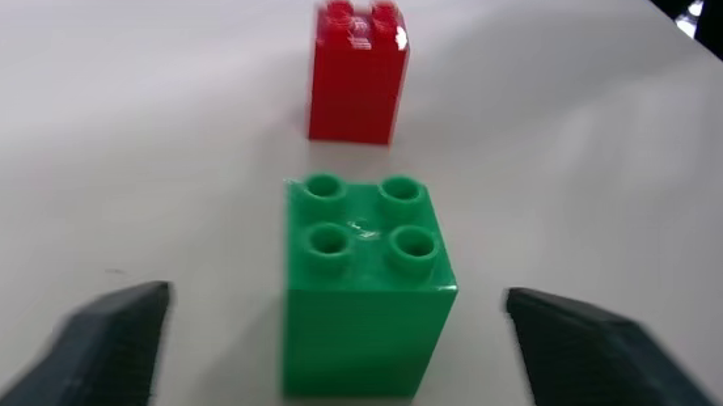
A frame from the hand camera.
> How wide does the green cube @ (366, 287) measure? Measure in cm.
3.2
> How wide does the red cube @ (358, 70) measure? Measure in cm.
3.3
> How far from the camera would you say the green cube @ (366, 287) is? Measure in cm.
9.8
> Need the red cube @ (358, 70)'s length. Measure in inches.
1.9
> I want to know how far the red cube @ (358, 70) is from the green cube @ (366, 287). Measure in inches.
4.4
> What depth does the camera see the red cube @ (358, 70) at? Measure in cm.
18.3
